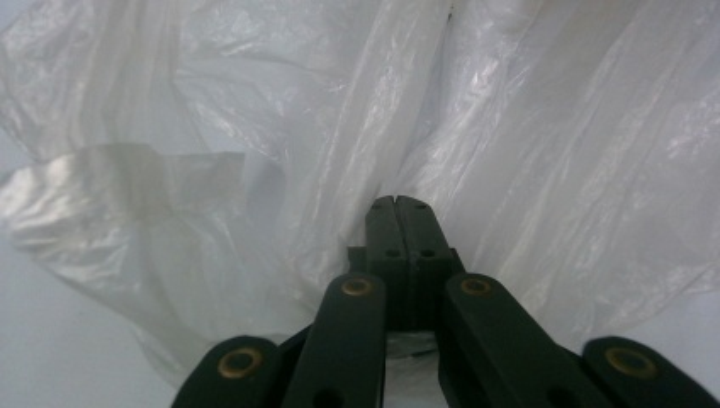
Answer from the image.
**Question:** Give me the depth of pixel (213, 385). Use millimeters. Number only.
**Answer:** 52

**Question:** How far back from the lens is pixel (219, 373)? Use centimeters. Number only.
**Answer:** 5.4

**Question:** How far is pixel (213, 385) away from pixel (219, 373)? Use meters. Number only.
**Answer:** 0.002

